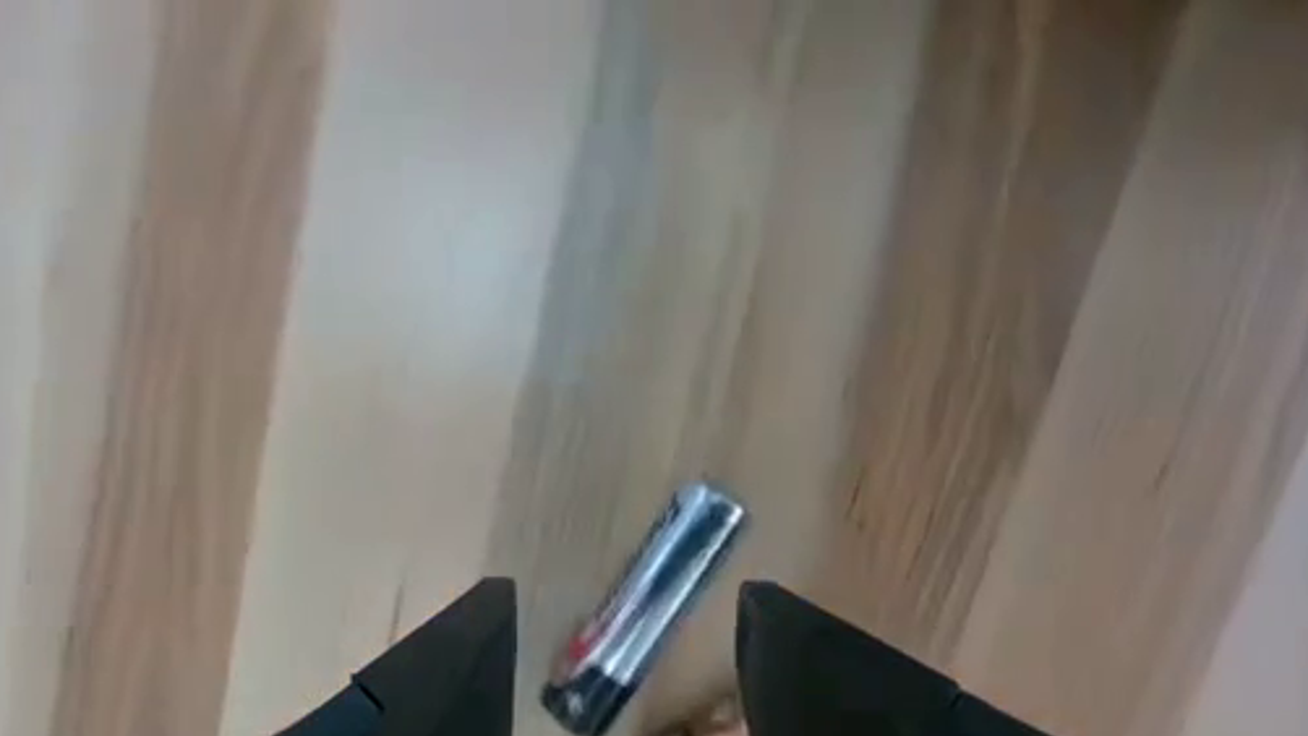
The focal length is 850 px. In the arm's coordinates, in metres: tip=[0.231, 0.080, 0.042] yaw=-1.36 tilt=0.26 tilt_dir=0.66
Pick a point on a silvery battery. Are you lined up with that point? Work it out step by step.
Silvery battery: at (646, 609)
Going straight down, the gripper lands at: (641, 559)
Gap right in the picture ≈ 0.001 m
Gap up in the picture ≈ -0.009 m
Picture right, in the arm's axes = (cos(yaw), sin(yaw)) = (cos(-1.36), sin(-1.36)) = (0.209, -0.978)
Picture up, in the arm's axes = (-sin(yaw), cos(yaw)) = (0.978, 0.209)
Move = gap right * picture right + gap up * picture up = 0.001 * (0.209, -0.978) + (-0.009) * (0.978, 0.209) = (-0.009, -0.003) m
Goal = tip + move = (0.231, 0.080) + (-0.009, -0.003) = (0.222, 0.077) m
Length of the move = sqrt((-0.009)^2 + (-0.003)^2) = 0.009 m
Lined up (within 0.02 m)? 0.009 < 0.02, so yes
